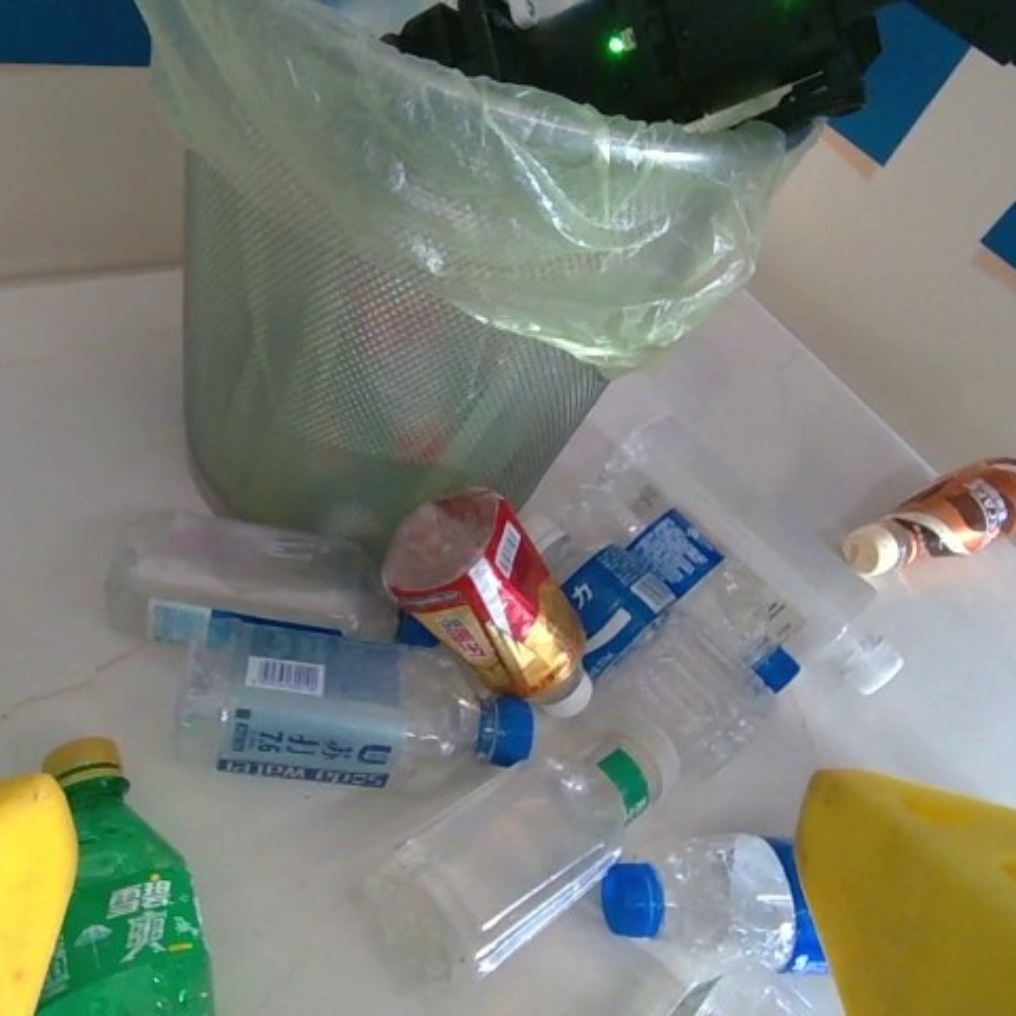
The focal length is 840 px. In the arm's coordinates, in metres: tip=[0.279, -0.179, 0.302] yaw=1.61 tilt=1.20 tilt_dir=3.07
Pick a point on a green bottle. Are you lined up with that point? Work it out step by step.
Green bottle: pixel (130, 957)
Where the gripper would land if lowered straight down: below the image
Gap right in the image ≈ -0.042 m
Gap up in the image ≈ 0.037 m
Image right, in the arm's axes = (cos(yaw), sin(yaw)) = (cos(1.61), sin(1.61)) = (-0.039, 0.999)
Image up, in the arm's axes = (-sin(yaw), cos(yaw)) = (-0.999, -0.039)
Move = gap right × image right + gap up × image up = -0.042 × (-0.039, 0.999) + 0.037 × (-0.999, -0.039) = (-0.035, -0.043) m
Goal = tip + move = (0.279, -0.179) + (-0.035, -0.043) = (0.244, -0.222) m
Distance to move = √((-0.035)² + (-0.043)²) = 0.055 m
Lined up (within 0.02 m)? 0.055 ≥ 0.02, so no
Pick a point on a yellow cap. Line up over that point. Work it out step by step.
Yellow cap: pixel (83, 760)
Where the gripper would land if lowered straight down: below the image
Gap right in the image ≈ -0.076 m
Gap up in the image ≈ 0.109 m
Image right, in the arm's axes = (cos(yaw), sin(yaw)) = (cos(1.61), sin(1.61)) = (-0.039, 0.999)
Image up, in the arm's axes = (-sin(yaw), cos(yaw)) = (-0.999, -0.039)
Move = gap right × image right + gap up × image up = -0.076 × (-0.039, 0.999) + 0.109 × (-0.999, -0.039) = (-0.106, -0.080) m
Goal = tip + move = (0.279, -0.179) + (-0.106, -0.080) = (0.173, -0.259) m
Distance to move = √((-0.106)² + (-0.080)²) = 0.133 m
Lined up to begin with (within 0.02 m)? 0.133 ≥ 0.02, so no
